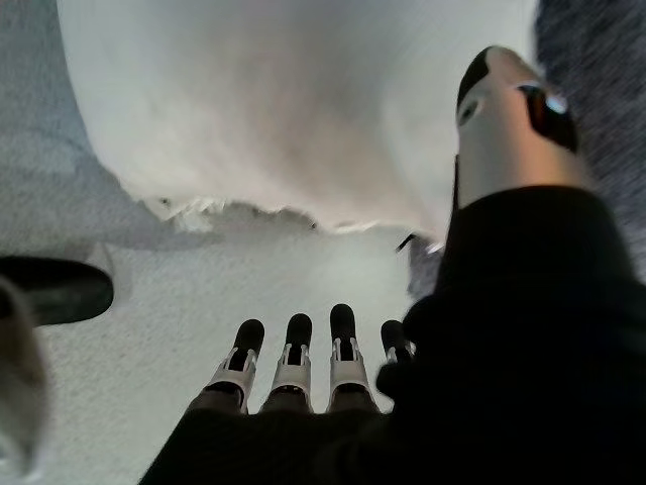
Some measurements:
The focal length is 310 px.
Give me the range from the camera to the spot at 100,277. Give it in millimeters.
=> 297 millimeters from the camera.
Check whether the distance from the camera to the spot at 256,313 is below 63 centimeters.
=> Yep
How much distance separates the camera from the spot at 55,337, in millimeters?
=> It's 289 millimeters away.
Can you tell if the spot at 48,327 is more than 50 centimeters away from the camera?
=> Nope
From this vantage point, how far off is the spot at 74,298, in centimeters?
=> About 29 centimeters.
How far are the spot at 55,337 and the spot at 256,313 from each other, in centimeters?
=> 20 centimeters
